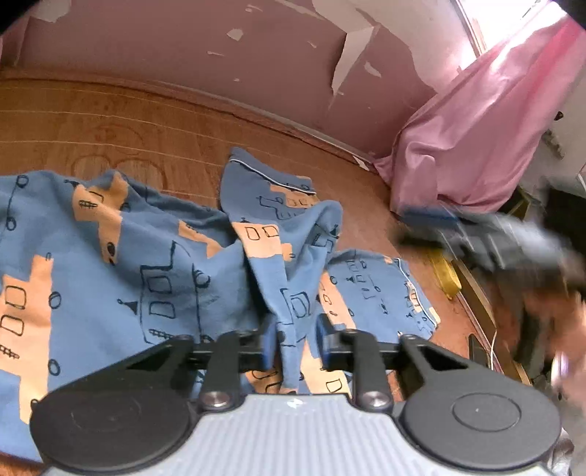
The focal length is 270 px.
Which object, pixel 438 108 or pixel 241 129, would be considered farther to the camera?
pixel 438 108

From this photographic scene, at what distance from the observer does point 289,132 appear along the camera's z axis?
0.508 metres

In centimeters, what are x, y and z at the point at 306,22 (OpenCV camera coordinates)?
(1.9, -44.4, 38.1)

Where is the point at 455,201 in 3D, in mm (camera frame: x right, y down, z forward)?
(461, -154, 690)

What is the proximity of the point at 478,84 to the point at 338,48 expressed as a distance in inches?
16.99

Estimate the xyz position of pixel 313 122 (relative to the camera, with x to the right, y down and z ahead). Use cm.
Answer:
(3.9, -31.8, 60.7)

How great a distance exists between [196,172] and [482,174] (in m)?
0.800

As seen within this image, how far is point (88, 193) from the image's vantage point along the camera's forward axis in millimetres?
141

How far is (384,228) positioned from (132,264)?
1.477 feet

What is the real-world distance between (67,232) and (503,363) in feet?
2.669

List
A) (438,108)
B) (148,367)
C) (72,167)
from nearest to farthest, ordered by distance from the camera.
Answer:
(148,367), (72,167), (438,108)

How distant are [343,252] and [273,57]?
1.325 ft

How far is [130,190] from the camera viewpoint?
175mm

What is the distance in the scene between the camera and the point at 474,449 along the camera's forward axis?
1.37 inches

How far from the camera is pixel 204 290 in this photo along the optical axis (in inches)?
6.11

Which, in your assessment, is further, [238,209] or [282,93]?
[282,93]

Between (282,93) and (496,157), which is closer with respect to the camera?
(282,93)

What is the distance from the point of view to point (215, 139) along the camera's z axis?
0.333m

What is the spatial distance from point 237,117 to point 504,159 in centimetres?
77.4

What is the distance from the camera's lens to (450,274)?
0.520 m

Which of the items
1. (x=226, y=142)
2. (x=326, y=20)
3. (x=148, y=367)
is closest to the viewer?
(x=148, y=367)

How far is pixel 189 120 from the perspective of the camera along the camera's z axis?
325 millimetres

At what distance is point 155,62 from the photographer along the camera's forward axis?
13.08 inches
